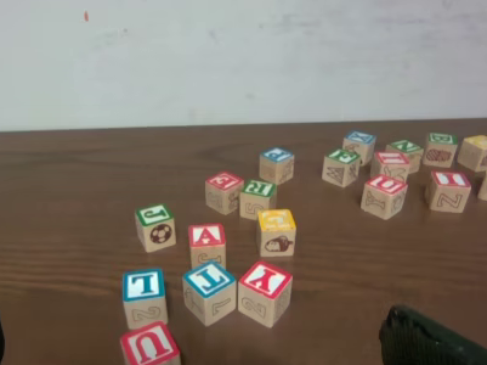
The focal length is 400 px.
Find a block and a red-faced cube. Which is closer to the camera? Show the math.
Block: pixel (265, 285), depth ~ 28.4 cm
Red-faced cube: pixel (384, 189), depth ~ 38.0 cm
Depths: 28.4 < 38.0
Closer to the camera: block
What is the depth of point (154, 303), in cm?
28.3
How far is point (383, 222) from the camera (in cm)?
38.6
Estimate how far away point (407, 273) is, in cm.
32.5
